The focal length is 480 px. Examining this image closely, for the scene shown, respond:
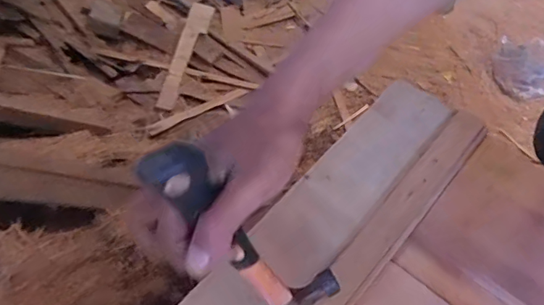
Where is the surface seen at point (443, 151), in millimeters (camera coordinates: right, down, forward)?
(207, -1, 555)

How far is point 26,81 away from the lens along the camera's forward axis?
1605 mm

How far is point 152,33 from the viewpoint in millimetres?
1992

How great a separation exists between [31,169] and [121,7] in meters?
1.096

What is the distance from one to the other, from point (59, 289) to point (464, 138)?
0.775 m

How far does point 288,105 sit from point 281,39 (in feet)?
5.819

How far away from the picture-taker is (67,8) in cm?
194.4

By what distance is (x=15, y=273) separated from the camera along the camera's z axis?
0.977 meters

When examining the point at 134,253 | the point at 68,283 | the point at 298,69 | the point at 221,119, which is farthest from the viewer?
the point at 221,119

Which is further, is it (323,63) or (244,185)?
(323,63)

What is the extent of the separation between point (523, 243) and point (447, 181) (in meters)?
0.106

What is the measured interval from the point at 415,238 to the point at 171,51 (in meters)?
1.504

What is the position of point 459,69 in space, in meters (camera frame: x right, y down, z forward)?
(0.709, -0.311, 1.716)

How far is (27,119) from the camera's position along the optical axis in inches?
53.46

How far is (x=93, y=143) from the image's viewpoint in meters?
1.454

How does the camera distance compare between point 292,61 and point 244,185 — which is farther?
point 292,61

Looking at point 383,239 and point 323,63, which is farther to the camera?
point 383,239

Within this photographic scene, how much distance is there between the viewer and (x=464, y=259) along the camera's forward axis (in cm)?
51.4

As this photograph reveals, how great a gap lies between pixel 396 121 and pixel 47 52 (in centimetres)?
151.3

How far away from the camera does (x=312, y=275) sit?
0.514 metres

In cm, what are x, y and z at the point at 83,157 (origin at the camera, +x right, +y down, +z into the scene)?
(-47.2, 0.7, 135.6)

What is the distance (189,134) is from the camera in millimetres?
1684

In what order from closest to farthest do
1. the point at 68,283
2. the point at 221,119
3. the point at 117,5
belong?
the point at 68,283 < the point at 221,119 < the point at 117,5
